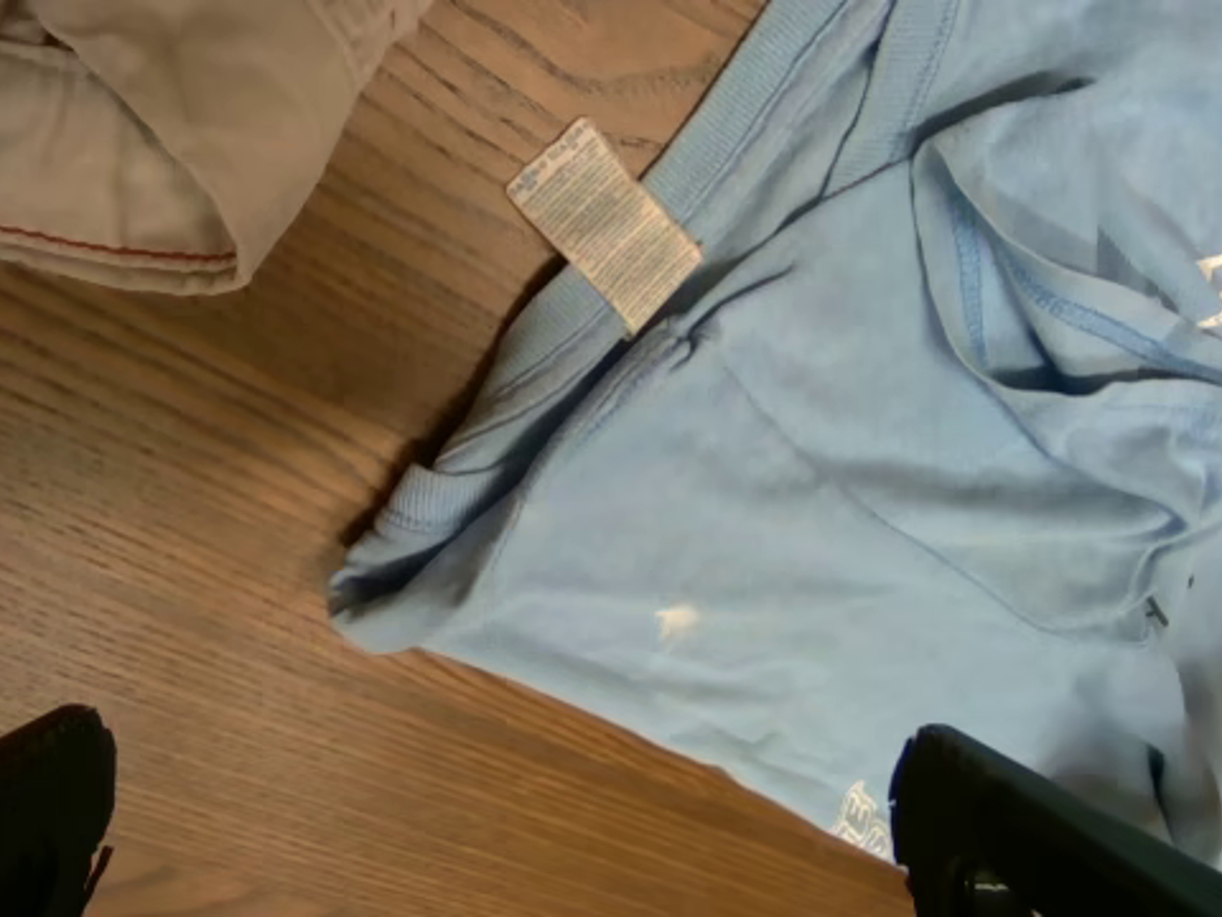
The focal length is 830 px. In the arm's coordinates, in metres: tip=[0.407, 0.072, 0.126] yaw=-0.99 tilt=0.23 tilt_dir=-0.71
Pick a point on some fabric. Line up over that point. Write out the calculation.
Fabric: pixel (808, 526)
Going straight down, the gripper lands at: (397, 397)
Error right in the image ≈ 0.122 m
Error up in the image ≈ -0.047 m
Image right, in the arm's axes = (cos(yaw), sin(yaw)) = (cos(-0.99), sin(-0.99)) = (0.549, -0.836)
Image up, in the arm's axes = (-sin(yaw), cos(yaw)) = (0.836, 0.549)
Move = error right × image right + error up × image up = 0.122 × (0.549, -0.836) + (-0.047) × (0.836, 0.549) = (0.028, -0.128) m
Goal = tip + move = (0.407, 0.072) + (0.028, -0.128) = (0.435, -0.056) m
Distance to move = √(0.028² + (-0.128)²) = 0.131 m
Already lined up (within 0.02 m)? 0.131 ≥ 0.02, so no
